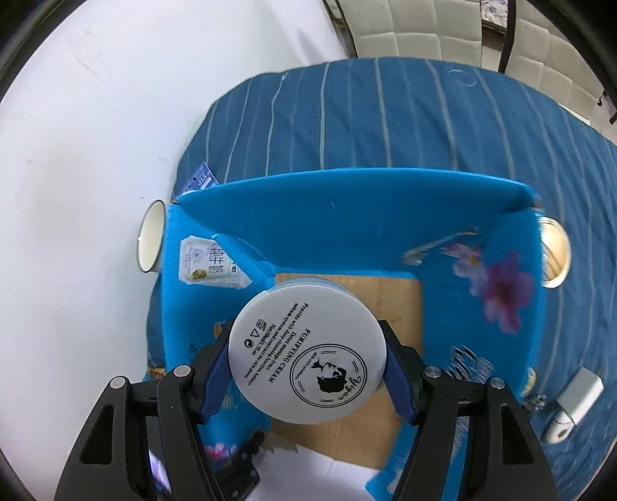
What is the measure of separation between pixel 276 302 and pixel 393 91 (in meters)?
0.25

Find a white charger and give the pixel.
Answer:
[574,401]

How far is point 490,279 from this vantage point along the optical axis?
0.386ft

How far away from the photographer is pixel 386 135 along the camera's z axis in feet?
0.67

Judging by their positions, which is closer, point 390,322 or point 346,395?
point 346,395

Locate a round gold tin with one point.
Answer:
(555,254)

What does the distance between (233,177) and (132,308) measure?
0.924 feet

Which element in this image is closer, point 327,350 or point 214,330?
point 327,350

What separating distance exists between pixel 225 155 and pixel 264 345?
27.7 cm

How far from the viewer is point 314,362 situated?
89 millimetres

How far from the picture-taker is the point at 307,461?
207 mm

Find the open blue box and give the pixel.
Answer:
[347,215]

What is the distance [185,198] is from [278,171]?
11.7 cm

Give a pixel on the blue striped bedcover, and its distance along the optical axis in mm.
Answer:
(424, 115), 188 mm

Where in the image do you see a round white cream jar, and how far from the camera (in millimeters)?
(308, 347), 89 millimeters

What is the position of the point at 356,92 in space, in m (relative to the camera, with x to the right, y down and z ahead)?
(0.058, -0.192, 0.215)

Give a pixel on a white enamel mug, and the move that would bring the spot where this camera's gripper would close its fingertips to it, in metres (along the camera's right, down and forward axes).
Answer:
(148,239), offset (-0.208, -0.065, 0.134)

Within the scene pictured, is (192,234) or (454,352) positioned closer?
(454,352)

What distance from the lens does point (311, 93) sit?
23.8 centimetres

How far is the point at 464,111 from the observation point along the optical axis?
0.558 ft

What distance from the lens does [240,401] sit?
0.22m

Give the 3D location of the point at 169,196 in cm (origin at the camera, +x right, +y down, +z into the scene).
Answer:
(-23.8, -11.4, 35.8)

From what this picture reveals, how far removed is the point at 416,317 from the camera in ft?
0.62
